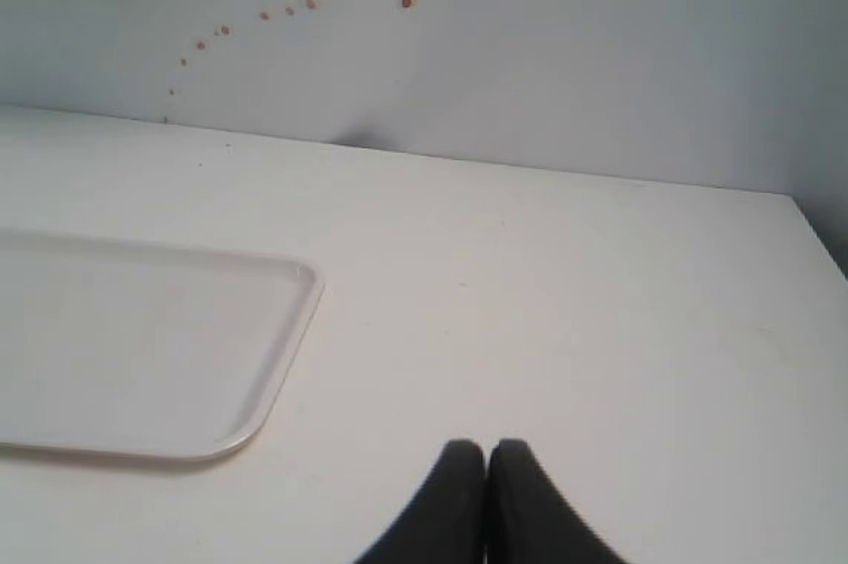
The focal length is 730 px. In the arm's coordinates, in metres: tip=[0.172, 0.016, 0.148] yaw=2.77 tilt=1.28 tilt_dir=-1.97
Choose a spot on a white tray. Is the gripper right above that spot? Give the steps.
White tray: pixel (143, 349)
Where the gripper would land: below the image
Offset right in the image: about -0.172 m
Offset up in the image: about 0.253 m
Image right, in the arm's axes = (cos(yaw), sin(yaw)) = (cos(2.77), sin(2.77)) = (-0.932, 0.363)
Image up, in the arm's axes = (-sin(yaw), cos(yaw)) = (-0.363, -0.932)
Move = offset right * image right + offset up * image up = -0.172 * (-0.932, 0.363) + 0.253 * (-0.363, -0.932) = (0.068, -0.298) m
Goal = tip + move = (0.172, 0.016) + (0.068, -0.298) = (0.240, -0.282) m
Length of the move = sqrt(0.068^2 + (-0.298)^2) = 0.306 m
Lined up (within 0.02 m)? 0.306 >= 0.02, so no
